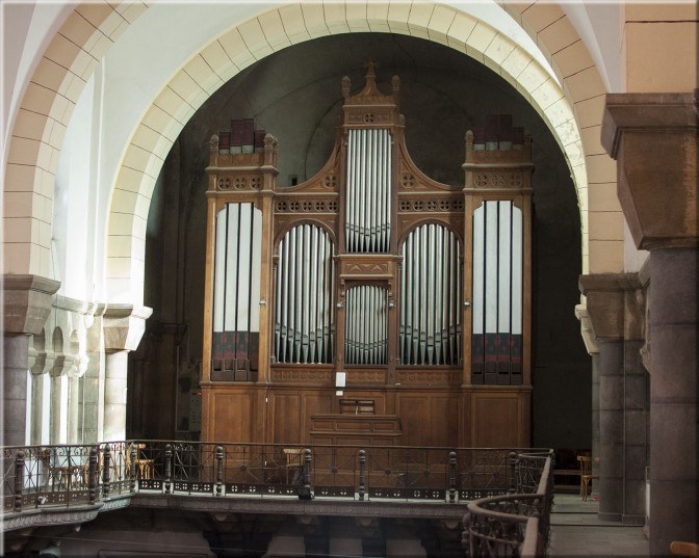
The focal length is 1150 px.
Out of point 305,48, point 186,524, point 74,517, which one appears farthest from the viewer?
point 305,48

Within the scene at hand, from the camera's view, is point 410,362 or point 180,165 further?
point 180,165

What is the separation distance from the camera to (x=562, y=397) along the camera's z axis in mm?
19781

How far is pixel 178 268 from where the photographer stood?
68.0 feet

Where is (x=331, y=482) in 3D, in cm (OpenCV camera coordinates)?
(-24, 264, 1484)

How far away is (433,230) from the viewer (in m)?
15.8

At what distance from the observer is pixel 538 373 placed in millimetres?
19922

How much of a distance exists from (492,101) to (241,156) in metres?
6.10

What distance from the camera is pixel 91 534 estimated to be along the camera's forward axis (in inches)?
555

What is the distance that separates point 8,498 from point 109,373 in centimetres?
416

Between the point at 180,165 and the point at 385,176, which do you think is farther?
the point at 180,165

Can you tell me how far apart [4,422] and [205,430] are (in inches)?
178

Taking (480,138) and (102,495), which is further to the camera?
(480,138)

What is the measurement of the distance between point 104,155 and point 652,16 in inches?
392

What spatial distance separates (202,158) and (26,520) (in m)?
10.6

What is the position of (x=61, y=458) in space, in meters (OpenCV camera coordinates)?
(-3.44, 2.15, 13.72)

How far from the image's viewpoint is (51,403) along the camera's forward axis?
13.9 meters

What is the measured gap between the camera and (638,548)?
8805mm

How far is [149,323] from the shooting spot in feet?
65.7

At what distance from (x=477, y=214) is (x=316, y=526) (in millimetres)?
4747

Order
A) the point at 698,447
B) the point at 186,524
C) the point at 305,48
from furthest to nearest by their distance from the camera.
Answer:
the point at 305,48
the point at 186,524
the point at 698,447

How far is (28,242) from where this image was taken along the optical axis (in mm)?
11430

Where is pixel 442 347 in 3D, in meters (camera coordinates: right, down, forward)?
(1.27, 0.94, 15.62)
